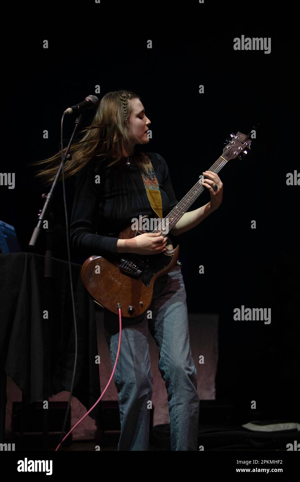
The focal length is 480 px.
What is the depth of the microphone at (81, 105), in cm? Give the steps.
Opposite edges: (64, 113), (98, 98)
Real span across the line of sight ≈ 17.6 cm
Span in pixels = √((98 - 64)² + (113 - 98)²) = 37 px
Depth = focal length · real span / span in pixels = 480 · 17.6 / 37 = 228.3 cm
